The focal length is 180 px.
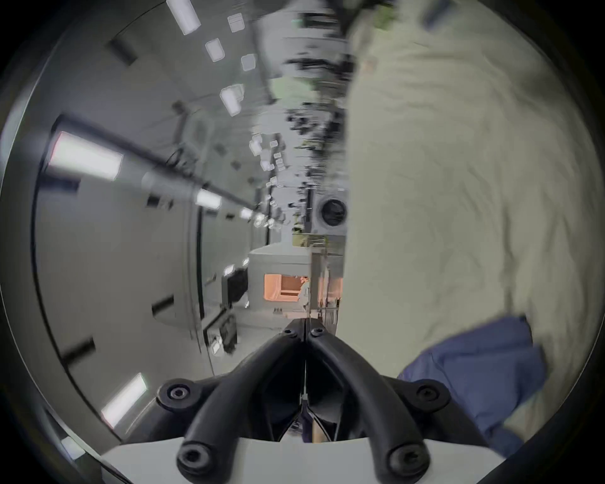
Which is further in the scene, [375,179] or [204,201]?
[204,201]

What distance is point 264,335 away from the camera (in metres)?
6.25

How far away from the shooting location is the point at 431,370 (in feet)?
0.76

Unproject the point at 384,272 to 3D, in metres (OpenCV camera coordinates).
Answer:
(0.267, 0.098, 0.543)

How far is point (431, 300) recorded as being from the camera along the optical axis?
0.30 meters

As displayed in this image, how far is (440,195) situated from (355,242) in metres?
0.63

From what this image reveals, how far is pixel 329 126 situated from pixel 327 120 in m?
0.21

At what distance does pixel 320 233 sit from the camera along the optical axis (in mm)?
2279

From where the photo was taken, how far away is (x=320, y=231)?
225.1 cm

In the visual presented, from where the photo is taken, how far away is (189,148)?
2937 millimetres

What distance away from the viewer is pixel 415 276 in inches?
14.47

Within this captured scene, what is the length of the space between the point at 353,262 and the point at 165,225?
6.11 metres

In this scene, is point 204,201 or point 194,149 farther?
point 204,201

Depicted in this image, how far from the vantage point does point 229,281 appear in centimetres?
578.0

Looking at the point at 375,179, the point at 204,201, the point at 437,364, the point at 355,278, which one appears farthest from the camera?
the point at 204,201

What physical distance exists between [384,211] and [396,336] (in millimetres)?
398

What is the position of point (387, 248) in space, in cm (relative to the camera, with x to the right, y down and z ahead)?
(27.0, 1.9, 53.2)

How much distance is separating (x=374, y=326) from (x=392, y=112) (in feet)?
2.43

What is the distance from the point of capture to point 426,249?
0.34 m

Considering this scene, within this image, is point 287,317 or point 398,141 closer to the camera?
point 398,141

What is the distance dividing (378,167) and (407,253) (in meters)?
0.36

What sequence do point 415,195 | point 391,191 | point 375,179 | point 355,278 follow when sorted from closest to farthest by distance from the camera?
point 415,195 < point 391,191 < point 375,179 < point 355,278

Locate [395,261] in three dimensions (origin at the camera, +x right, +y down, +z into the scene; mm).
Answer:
(270, 55, 477)
